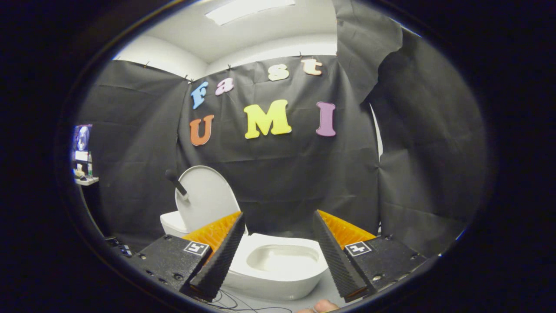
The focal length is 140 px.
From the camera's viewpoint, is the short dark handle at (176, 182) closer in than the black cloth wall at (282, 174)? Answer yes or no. Yes
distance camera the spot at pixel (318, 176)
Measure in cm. 104.3
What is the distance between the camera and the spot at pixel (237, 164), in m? 1.170
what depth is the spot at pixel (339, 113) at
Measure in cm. 95.7
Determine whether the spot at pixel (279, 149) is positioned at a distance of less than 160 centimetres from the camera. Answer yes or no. Yes
